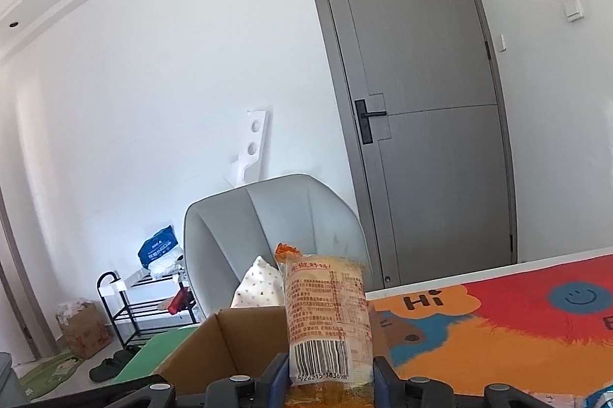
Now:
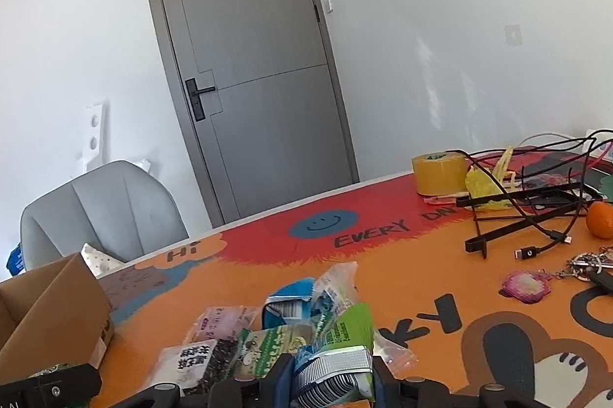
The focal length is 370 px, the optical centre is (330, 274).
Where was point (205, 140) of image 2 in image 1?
[371, 164]
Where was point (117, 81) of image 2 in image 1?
[281, 89]
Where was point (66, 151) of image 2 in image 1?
[220, 151]
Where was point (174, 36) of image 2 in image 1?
[344, 52]
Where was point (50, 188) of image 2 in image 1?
[196, 185]
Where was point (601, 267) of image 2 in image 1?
out of view
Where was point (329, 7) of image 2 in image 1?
[502, 45]
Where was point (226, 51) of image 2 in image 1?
[398, 77]
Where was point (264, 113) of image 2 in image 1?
[432, 146]
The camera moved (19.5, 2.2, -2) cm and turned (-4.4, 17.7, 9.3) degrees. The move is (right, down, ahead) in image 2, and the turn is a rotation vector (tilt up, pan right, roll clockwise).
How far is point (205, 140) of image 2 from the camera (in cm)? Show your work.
In image 1: (371, 164)
Lens distortion: too large to triangulate
Depth ~ 172.7 cm
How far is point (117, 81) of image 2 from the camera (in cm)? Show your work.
In image 1: (281, 89)
Lens distortion: too large to triangulate
Depth ~ 144.1 cm
